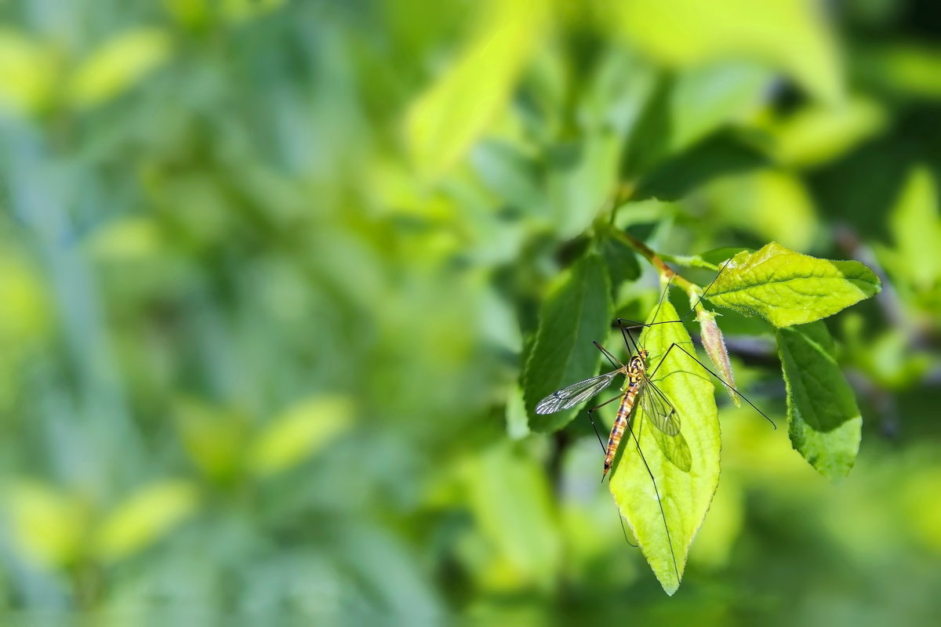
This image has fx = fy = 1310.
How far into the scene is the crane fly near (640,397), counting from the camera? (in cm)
Approx. 15.3 centimetres.
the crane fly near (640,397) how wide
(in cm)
Approx. 2.6 centimetres.
